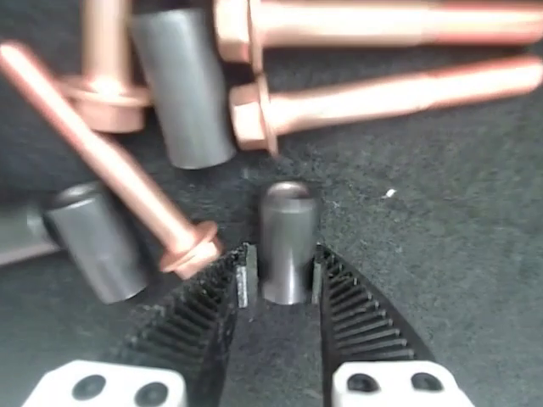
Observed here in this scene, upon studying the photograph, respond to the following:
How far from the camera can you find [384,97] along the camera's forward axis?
0.10m

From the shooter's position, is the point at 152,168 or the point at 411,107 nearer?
the point at 411,107

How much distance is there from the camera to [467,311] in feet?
0.48

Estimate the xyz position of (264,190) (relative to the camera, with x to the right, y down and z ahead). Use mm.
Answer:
(-1, -2, 121)

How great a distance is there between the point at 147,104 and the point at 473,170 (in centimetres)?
9.8

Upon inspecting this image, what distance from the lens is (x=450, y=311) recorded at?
0.485 ft

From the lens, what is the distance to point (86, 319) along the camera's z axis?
158 mm

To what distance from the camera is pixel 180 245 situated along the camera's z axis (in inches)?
4.75

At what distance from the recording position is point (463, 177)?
0.12 metres

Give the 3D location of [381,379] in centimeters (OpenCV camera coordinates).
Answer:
(2.1, 3.5, 7.4)

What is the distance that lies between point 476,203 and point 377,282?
43 mm

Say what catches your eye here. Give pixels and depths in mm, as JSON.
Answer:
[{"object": "black cloth table", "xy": [441, 254], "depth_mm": 134}, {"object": "short dark grey metal sleeve", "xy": [287, 229], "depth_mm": 113}]

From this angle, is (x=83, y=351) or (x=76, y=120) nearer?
(x=76, y=120)

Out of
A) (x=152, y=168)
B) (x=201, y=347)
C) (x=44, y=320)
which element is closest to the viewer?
(x=201, y=347)

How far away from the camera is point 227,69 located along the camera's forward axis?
0.11m

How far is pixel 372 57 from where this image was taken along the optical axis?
0.10 metres

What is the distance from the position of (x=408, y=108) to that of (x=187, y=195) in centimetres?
7.3

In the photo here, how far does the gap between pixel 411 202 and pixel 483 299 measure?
5.3 centimetres
